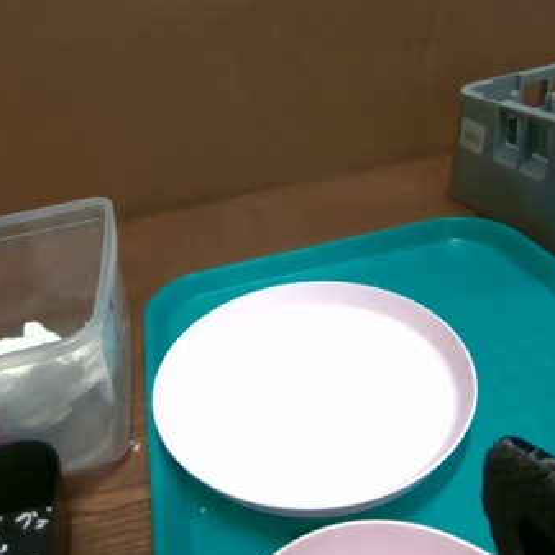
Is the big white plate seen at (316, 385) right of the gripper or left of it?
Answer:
Right.
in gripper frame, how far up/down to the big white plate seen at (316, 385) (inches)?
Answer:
Down by 5.4 in.
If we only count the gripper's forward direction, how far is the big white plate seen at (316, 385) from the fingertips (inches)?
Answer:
About 7.7 in.
